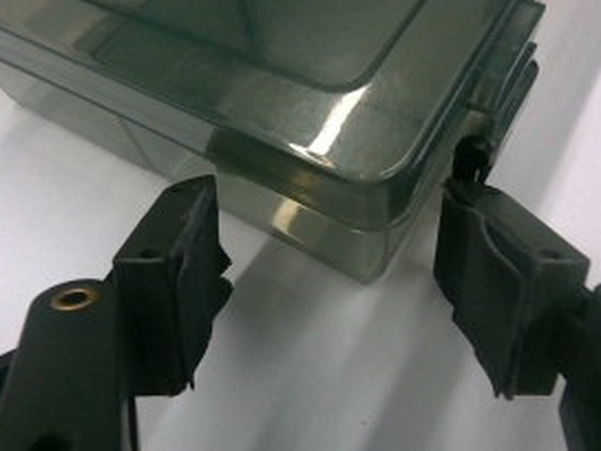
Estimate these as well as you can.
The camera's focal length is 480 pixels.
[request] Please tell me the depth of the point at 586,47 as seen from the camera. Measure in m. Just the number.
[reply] 0.135
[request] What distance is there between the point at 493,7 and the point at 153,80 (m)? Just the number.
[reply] 0.060
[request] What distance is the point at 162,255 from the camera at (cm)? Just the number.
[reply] 6.8
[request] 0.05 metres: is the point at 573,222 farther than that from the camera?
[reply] yes
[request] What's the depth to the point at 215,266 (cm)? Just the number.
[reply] 9.0
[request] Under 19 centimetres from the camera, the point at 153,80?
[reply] yes
